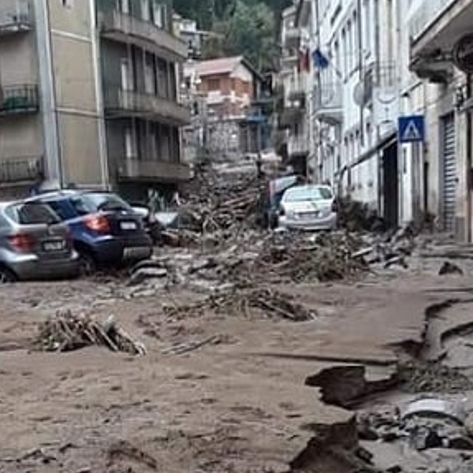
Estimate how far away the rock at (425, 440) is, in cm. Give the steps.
Endpoints: (408, 439), (442, 439)
Real size ~ 19.5 cm
Apparent size = 442 - 408 = 34 px
Focal length ~ 850 px
Depth = focal length * real size / apparent size = 850 * 19.5 / 34 = 487.5 cm
